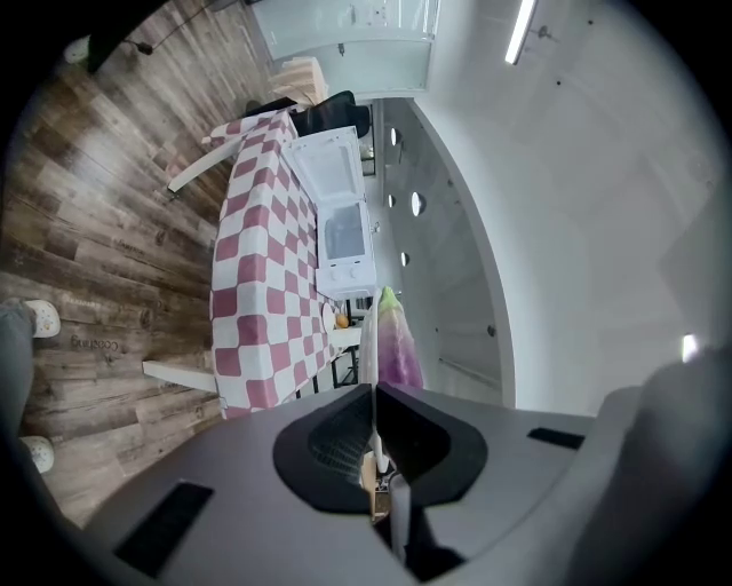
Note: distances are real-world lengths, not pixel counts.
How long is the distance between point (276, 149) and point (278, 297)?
0.472m

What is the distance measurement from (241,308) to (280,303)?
0.107m

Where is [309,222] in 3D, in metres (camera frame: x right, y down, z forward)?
(-0.256, -0.316, 0.705)

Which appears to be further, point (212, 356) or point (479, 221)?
point (479, 221)

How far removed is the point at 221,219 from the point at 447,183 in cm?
430.4

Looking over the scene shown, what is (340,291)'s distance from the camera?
723mm

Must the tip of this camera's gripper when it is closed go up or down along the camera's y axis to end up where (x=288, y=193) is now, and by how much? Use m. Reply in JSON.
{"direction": "up", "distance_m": 0.400}

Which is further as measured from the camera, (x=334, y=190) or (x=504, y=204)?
(x=504, y=204)

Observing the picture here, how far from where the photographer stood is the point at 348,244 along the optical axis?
0.811 metres

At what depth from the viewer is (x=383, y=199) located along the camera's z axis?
5.643 meters

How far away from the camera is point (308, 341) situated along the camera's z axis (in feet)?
1.846

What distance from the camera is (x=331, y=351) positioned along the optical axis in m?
0.796

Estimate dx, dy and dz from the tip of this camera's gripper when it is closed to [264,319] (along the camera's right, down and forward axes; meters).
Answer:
(-0.236, 0.003, 0.237)

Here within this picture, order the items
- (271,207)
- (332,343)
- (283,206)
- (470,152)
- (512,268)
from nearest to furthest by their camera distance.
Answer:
(271,207)
(283,206)
(332,343)
(512,268)
(470,152)

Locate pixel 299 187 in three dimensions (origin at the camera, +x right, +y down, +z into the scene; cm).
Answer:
(-27.8, -43.5, 60.7)

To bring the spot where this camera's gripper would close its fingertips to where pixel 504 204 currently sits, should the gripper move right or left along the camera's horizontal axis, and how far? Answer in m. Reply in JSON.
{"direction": "right", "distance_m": 1.525}

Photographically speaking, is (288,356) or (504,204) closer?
(288,356)

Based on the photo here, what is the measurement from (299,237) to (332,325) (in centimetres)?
44.0

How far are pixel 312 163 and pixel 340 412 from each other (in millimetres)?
709

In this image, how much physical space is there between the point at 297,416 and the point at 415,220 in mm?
5736

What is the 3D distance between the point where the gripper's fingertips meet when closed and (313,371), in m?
0.536

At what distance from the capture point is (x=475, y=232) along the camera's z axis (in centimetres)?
160.0

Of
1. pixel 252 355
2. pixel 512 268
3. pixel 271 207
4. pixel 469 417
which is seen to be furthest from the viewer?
pixel 512 268

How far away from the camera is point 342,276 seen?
2.209 ft

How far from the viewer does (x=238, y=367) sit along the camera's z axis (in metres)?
0.307

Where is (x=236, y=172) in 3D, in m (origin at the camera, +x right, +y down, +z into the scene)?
(-0.412, -0.384, 0.395)

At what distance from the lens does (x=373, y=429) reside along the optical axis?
0.099 metres
